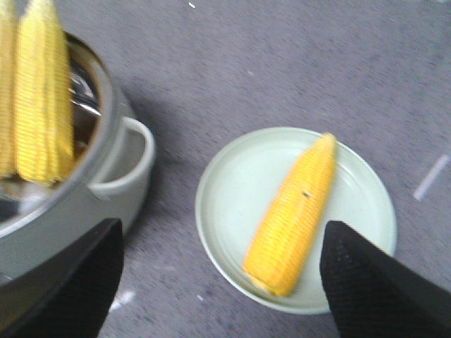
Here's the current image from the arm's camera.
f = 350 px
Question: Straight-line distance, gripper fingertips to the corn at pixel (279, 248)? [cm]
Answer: 20.5 cm

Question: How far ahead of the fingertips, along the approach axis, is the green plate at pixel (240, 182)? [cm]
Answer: 25.6 cm

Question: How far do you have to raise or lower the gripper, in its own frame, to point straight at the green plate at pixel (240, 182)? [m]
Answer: 0.097 m down

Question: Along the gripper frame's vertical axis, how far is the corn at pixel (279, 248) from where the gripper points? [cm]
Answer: 11.7 cm down

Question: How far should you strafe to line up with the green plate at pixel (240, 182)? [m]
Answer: 0.020 m to the right

